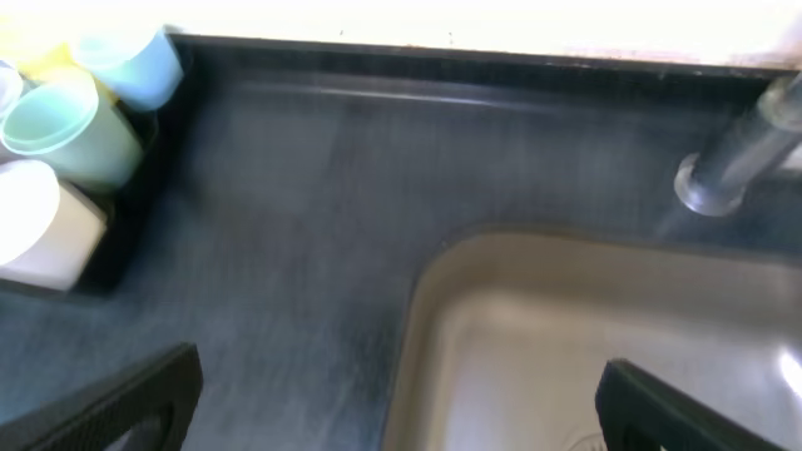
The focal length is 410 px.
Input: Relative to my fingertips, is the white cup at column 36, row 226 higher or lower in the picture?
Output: higher
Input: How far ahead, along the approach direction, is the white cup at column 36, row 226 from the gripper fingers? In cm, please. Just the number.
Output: 16.3
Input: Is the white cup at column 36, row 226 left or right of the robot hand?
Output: left
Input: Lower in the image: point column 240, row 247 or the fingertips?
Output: the fingertips
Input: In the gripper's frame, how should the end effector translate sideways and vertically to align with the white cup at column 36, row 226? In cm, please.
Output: left: 24.6, then down: 5.3
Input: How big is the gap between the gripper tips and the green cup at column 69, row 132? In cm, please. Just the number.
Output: 33.8
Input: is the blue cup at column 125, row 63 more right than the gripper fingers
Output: no
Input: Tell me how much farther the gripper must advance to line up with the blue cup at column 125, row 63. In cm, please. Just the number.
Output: 29.5
